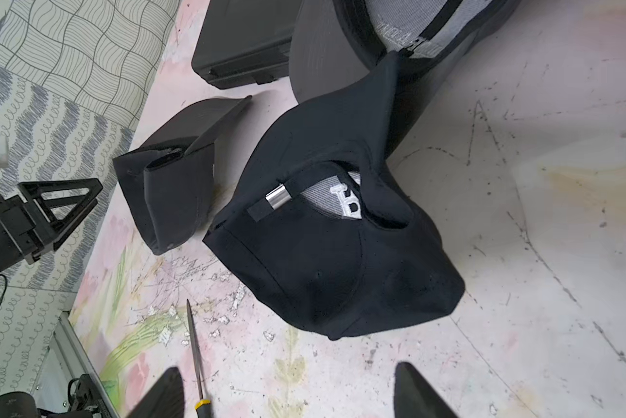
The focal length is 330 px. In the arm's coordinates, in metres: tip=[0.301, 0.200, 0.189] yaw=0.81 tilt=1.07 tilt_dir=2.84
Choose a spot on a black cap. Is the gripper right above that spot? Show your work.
Black cap: at (331, 254)
Where the gripper would land: (449, 373)
Gap right in the image ≈ -0.079 m
Gap up in the image ≈ 0.088 m
Image right, in the arm's axes = (cos(yaw), sin(yaw)) = (cos(0.81), sin(0.81)) = (0.689, 0.724)
Image up, in the arm's axes = (-sin(yaw), cos(yaw)) = (-0.724, 0.689)
Move = gap right · image right + gap up · image up = -0.079 · (0.689, 0.724) + 0.088 · (-0.724, 0.689) = (-0.118, 0.003) m
Goal = tip + move = (0.301, 0.200) + (-0.118, 0.003) = (0.183, 0.203) m
Distance to move = √((-0.118)² + 0.003²) = 0.118 m
Lined up (within 0.02 m)? 0.118 ≥ 0.02, so no
